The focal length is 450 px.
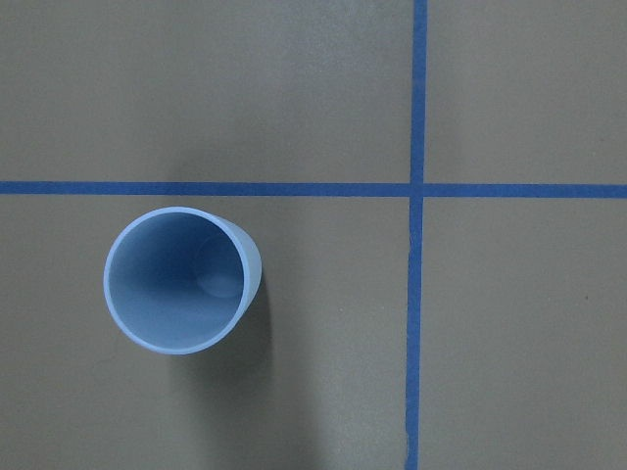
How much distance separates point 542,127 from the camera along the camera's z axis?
1.090ft

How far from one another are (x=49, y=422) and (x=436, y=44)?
1.376 ft

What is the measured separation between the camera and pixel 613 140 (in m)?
0.330

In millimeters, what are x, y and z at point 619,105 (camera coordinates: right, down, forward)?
(224, -94, 329)

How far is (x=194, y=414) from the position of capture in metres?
0.353

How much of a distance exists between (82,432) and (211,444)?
104 mm

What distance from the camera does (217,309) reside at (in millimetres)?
328

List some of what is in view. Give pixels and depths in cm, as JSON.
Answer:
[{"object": "tape crossing", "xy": [415, 189], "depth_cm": 33.9}]

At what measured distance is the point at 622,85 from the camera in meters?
0.328

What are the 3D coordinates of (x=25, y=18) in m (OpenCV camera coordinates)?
(-0.222, -0.167, 0.347)

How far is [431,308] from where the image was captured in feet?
1.121

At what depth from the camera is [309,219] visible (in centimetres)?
34.4

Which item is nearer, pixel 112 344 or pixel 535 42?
pixel 535 42

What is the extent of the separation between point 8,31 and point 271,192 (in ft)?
0.788

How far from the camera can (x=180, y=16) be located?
0.342m

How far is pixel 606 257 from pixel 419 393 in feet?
0.565
